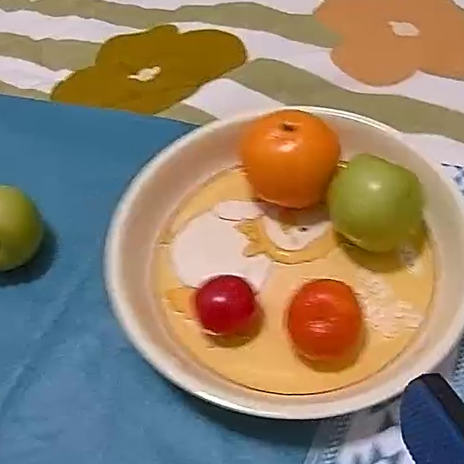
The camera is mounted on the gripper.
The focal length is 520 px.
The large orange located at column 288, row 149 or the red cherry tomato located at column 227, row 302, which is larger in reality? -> the large orange
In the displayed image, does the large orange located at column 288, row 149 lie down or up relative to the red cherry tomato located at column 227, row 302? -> up
